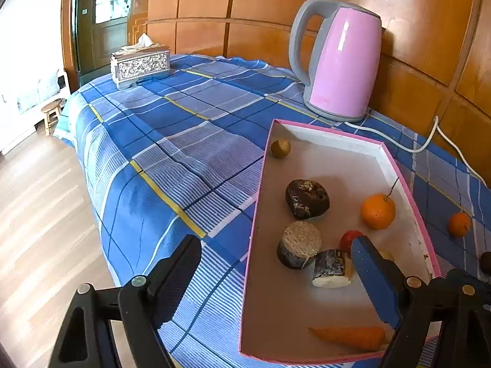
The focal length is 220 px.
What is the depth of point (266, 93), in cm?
47.4
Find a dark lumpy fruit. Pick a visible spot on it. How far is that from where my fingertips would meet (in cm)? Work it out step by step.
Where the fingertips would meet: at (275, 233), depth ≈ 13.1 cm
Dark lumpy fruit: at (307, 198), depth ≈ 21.3 cm
Ahead = object depth − fingertip depth = 21.3 − 13.1 = 8.2 cm
Right of the fingertips ≈ 3.2 cm
Down from the fingertips ≈ -1.3 cm
Straight-line distance = √(ahead² + right² + down²) = √(8.2² + 3.2² + (-1.3)²) = 8.9 cm
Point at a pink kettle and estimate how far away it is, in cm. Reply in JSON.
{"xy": [342, 60], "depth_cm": 34.4}
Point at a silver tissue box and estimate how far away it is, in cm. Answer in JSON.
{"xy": [139, 65], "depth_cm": 43.5}
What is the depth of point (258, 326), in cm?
13.6
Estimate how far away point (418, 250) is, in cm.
19.4
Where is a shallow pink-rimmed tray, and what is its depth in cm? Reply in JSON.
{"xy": [295, 321], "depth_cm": 14.3}
